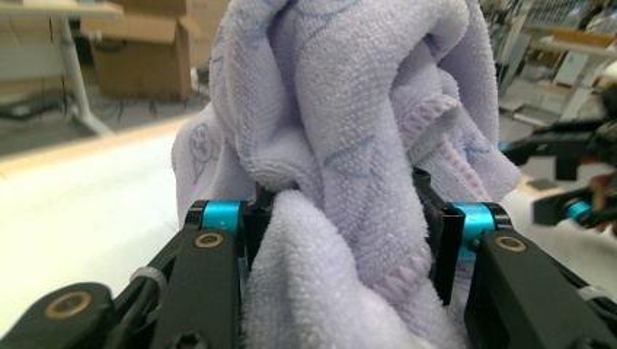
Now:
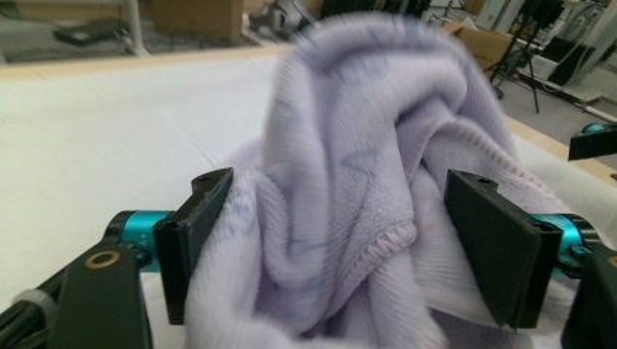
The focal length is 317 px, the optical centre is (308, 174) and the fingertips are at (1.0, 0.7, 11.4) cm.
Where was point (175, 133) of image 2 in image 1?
[146, 212]
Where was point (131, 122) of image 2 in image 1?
[105, 210]
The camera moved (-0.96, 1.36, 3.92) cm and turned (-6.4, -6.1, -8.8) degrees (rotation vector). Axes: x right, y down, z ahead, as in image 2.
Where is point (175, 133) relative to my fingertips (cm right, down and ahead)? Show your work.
Match in image 1: (146, 212)
Lens distortion: small
Without the rotation = (146, 212) rotated by (6.4, 6.1, 8.8) degrees = (186, 154)
Disparity in y = 154 − 133 = 21 px
Pixels from centre = 154 − 174 = -20 px
Depth = (focal length × move down − pixels from centre × move ahead) ÷ disparity = (317 × 1.36 − (-20) × 3.92) ÷ 21 = (431.12 − (-78.4)) ÷ 21 = 509.52 ÷ 21 = 24.3 cm
Right of the camera = (x − centre x) × depth ÷ focal length = (175 − 308) × 24.3 ÷ 317 = -10.2 cm
Down from the camera = (y − centre y) × depth ÷ focal length = (133 − 174) × 24.3 ÷ 317 = -3.1 cm
Offset = (right, down, depth) − fingertips = (-10.2, -3.1, 24.3) − (1.0, 0.7, 11.4) = (-11.2, -3.8, 12.9) cm
Is that point where the fingertips would close? no
